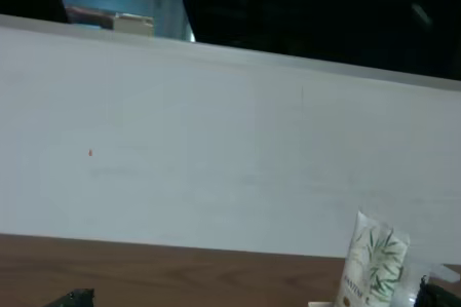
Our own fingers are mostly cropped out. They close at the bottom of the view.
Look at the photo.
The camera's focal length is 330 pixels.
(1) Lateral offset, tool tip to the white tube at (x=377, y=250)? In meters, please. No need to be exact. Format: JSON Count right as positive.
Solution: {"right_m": 0.12}
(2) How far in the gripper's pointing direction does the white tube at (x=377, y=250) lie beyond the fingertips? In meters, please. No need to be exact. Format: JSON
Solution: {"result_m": 0.17}
